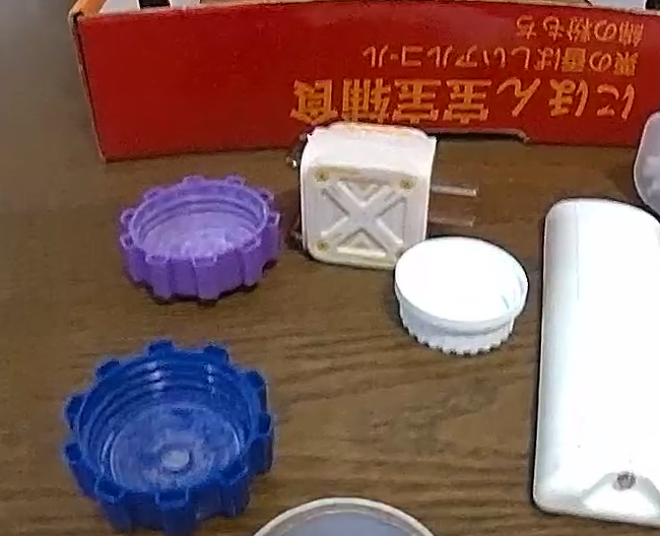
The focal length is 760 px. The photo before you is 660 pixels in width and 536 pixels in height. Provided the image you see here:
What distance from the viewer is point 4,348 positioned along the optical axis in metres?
0.236

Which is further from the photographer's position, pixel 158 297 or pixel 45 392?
pixel 158 297

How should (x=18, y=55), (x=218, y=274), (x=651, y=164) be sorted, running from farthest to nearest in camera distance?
(x=18, y=55) → (x=651, y=164) → (x=218, y=274)

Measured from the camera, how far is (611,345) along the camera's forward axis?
20.9cm

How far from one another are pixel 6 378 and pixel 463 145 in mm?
216

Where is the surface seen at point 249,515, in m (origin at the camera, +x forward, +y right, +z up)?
(0.184, -0.021, -0.062)

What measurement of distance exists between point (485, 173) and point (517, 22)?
6.6 centimetres

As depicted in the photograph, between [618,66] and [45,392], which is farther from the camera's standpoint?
[618,66]

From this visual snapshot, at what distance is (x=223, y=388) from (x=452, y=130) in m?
0.183

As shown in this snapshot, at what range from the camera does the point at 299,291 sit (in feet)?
0.837

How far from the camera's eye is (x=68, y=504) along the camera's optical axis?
0.187m

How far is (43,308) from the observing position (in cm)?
25.3

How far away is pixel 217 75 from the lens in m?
0.307

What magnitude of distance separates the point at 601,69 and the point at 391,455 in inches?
8.17

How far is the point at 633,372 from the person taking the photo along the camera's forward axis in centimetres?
20.1

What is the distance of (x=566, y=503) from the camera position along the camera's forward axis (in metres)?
0.178

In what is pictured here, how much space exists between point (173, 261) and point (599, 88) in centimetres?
20.4

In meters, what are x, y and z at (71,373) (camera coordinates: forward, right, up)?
(0.227, -0.081, -0.031)

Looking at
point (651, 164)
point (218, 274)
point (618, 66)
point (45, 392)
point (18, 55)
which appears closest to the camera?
point (45, 392)

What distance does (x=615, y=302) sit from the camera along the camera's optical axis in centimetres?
22.3

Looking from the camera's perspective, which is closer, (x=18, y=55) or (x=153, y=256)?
(x=153, y=256)

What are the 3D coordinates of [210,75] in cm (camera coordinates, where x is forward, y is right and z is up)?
(30.6, -4.9, 8.1)

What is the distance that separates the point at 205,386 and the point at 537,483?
0.299 ft
